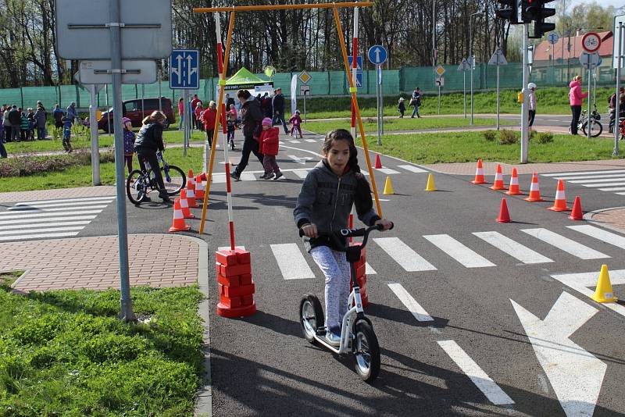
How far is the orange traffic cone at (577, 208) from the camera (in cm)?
1209.4
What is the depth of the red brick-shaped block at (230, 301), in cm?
719.1
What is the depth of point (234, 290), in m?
7.188
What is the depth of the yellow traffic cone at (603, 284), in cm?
749.2
